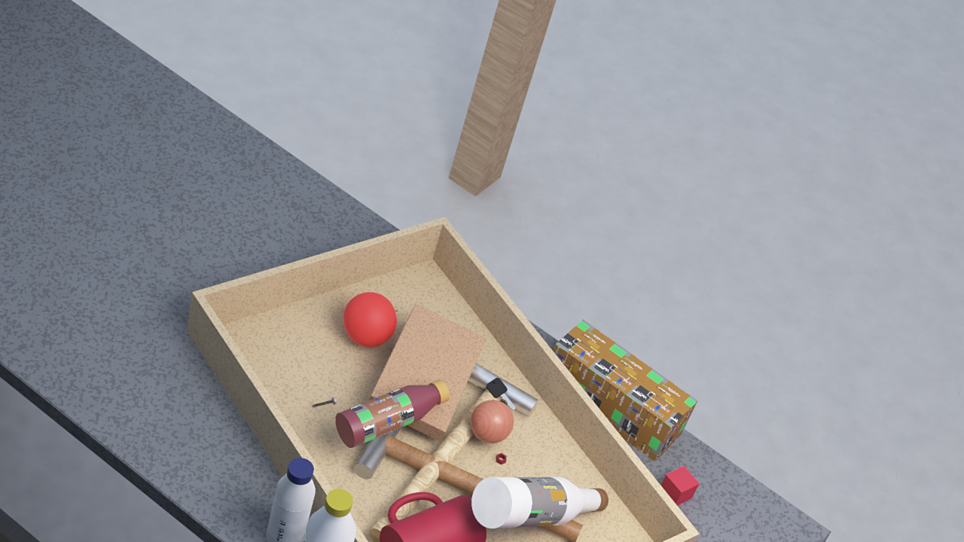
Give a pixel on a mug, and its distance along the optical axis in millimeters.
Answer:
(434,522), 1995 millimeters

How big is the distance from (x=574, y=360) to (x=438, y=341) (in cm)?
18.6

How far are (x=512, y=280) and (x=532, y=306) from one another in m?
0.085

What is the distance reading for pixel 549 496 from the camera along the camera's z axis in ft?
6.604

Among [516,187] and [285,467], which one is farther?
[516,187]

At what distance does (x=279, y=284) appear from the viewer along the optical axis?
2242mm

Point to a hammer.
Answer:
(456, 442)

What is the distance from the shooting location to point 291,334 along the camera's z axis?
2.249 metres

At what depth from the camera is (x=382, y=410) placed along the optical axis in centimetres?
207.3

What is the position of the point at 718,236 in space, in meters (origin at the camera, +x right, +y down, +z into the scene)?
(0.578, -0.084, 4.052)

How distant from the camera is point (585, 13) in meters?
4.583

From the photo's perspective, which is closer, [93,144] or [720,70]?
[93,144]

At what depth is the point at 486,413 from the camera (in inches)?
84.27

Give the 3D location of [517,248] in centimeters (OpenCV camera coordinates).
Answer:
(8.1, -5.3, 386.4)

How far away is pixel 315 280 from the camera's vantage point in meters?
2.283

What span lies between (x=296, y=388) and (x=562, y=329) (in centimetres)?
158.4

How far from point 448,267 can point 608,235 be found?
63.94 inches

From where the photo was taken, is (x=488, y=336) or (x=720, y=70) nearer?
(x=488, y=336)

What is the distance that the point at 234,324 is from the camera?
224.0 centimetres
